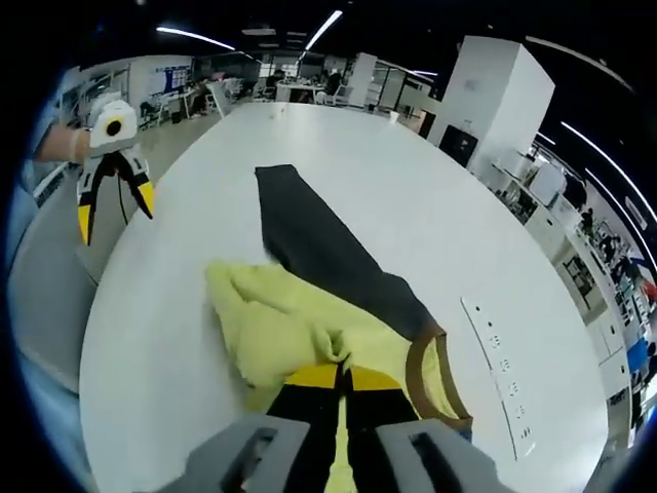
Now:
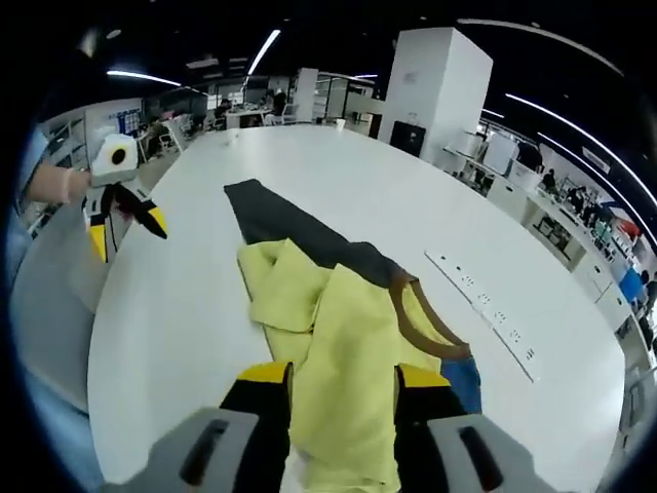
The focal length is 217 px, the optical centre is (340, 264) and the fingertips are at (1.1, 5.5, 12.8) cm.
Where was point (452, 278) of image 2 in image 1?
[480, 336]
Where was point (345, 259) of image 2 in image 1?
[372, 297]
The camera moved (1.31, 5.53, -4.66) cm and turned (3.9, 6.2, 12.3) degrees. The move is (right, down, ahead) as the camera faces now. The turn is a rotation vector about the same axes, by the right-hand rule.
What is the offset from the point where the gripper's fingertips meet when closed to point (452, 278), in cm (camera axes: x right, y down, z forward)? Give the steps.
Match in image 1: (480, 336)
Lens distortion: too large to triangulate
Estimated depth ≈ 31.3 cm
Right of the camera ≈ 17.9 cm
Down from the camera ≈ 2.4 cm
Offset = (right, down, depth) − fingertips = (17.9, 2.4, 31.3) − (1.1, 5.5, 12.8) = (16.8, -3.1, 18.5) cm
Would the fingertips close on that exact spot? no
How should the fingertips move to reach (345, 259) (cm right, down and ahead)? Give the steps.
Match in image 1: (372, 297)
Lens distortion: small
Without the rotation = (372, 297) rotated by (-3.9, -6.2, -12.3) degrees = (357, 307)
Parallax in y = 307 − 259 = 48 px
Pixels from centre = 307 − 264 = 43 px
Depth = (focal length × move down − pixels from centre × move ahead) ÷ parallax = (217 × 5.53 − 43 × (-4.66)) ÷ 48 = (1200.01 − (-200.38)) ÷ 48 = 1400.39 ÷ 48 = 29.2 cm
Right of the camera = (x − centre x) × depth ÷ focal length = (345 − 340) × 29.2 ÷ 217 = 0.7 cm
Down from the camera = (y − centre y) × depth ÷ focal length = (259 − 264) × 29.2 ÷ 217 = -0.7 cm
Offset = (right, down, depth) − fingertips = (0.7, -0.7, 29.2) − (1.1, 5.5, 12.8) = (-0.4, -6.2, 16.4) cm
Would the fingertips close on that exact spot? no
